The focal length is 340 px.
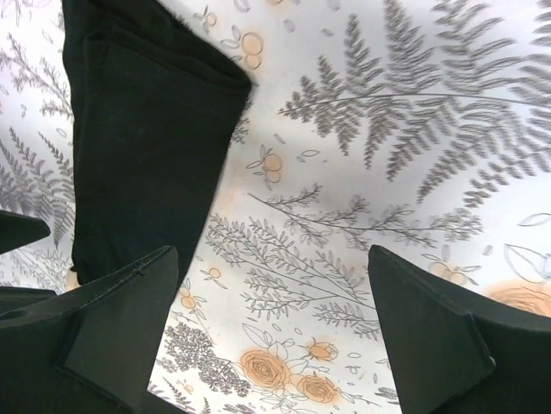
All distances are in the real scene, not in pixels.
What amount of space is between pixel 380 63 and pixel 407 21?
18mm

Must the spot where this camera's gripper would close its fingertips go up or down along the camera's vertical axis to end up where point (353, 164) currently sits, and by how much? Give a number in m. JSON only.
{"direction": "up", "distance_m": 0.043}

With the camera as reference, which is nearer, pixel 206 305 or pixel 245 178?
pixel 245 178

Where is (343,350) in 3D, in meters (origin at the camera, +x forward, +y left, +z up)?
(0.224, -0.045, -0.093)

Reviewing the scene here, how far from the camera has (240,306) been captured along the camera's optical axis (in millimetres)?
239

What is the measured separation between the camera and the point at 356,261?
0.634 ft

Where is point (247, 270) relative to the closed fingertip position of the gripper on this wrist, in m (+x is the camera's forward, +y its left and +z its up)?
(0.074, 0.017, -0.020)

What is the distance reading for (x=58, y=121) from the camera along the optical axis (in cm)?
22.8

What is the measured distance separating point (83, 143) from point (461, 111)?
0.646 feet

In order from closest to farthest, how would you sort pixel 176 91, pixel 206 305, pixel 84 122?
pixel 176 91, pixel 84 122, pixel 206 305

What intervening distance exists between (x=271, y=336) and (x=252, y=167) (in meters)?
0.125

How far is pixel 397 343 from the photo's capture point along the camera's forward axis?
115 millimetres

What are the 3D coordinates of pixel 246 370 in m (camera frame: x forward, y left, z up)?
(0.265, 0.023, -0.126)

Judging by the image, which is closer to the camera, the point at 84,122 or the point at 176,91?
the point at 176,91

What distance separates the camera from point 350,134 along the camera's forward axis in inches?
6.53

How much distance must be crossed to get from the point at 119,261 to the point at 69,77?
0.119 metres

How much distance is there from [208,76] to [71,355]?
126 millimetres

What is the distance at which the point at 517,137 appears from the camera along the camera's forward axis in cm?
14.3

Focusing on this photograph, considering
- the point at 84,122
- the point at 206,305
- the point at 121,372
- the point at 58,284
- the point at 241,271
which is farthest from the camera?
the point at 58,284

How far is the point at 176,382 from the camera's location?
12.08 inches

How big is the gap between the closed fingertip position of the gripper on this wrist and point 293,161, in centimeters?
5.7

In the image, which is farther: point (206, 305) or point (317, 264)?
point (206, 305)

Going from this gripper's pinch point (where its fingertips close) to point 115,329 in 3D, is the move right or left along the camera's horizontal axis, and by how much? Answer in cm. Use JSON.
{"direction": "left", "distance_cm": 4.2}

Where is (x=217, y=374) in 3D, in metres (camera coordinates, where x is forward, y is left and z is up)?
(0.281, 0.049, -0.137)

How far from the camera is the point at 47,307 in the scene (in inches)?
3.14

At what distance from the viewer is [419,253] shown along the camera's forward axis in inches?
7.02

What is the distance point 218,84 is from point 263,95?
26 mm
